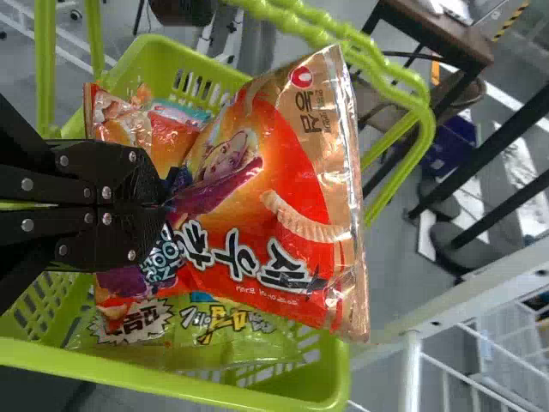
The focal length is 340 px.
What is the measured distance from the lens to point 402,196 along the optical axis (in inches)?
82.64

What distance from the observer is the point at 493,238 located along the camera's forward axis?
6.999 feet

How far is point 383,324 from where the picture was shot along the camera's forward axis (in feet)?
4.733

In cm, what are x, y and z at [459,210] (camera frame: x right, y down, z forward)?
(114.6, 4.3, 213.0)

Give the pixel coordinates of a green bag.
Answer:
(206, 331)

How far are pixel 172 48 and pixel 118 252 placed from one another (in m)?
0.365

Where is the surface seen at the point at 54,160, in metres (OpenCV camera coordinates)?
(-0.074, -0.014, 0.110)

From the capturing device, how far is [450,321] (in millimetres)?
216

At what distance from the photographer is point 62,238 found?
113mm

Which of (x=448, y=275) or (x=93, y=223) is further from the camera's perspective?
(x=448, y=275)

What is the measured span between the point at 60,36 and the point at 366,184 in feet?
5.446

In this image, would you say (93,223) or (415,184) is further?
(415,184)

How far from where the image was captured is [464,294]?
20.7cm

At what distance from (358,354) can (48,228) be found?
0.251 metres

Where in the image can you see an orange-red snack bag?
(284, 196)

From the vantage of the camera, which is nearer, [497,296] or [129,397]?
[497,296]

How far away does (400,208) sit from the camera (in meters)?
2.009

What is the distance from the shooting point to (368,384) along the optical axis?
1266 millimetres

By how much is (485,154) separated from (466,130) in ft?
2.704
